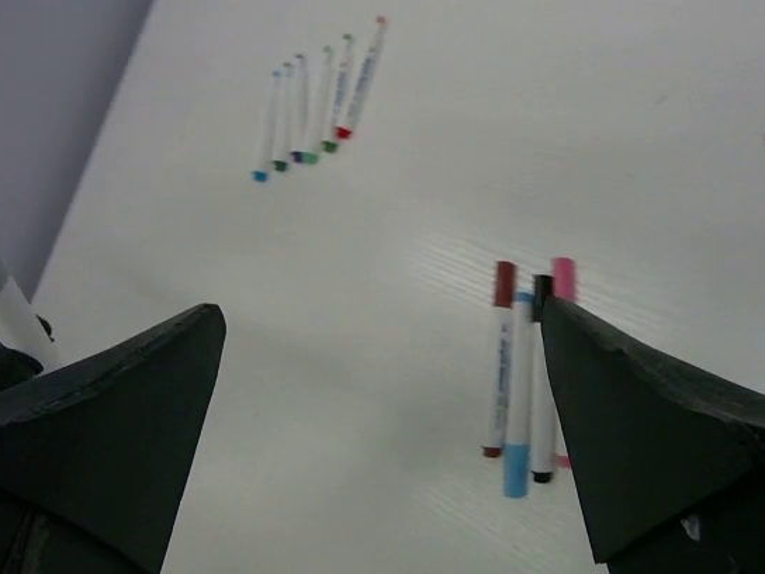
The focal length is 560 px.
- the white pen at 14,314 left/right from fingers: left 11.9 cm
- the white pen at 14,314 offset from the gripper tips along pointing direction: 1.5 cm
